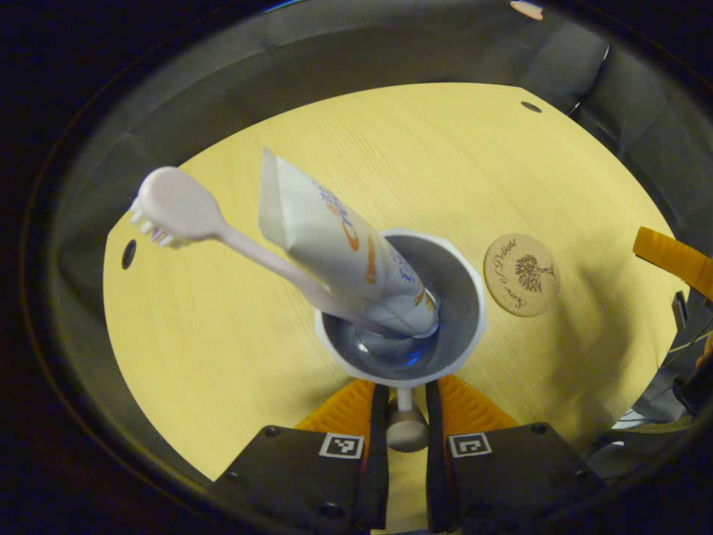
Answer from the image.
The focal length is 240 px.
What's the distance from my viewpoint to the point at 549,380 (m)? Approx. 0.170 m
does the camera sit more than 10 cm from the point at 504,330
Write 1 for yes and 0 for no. 1
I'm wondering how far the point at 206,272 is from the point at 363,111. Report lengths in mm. Approx. 368 mm
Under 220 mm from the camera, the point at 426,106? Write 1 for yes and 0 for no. 0
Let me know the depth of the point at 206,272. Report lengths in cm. Approx. 25.0 cm
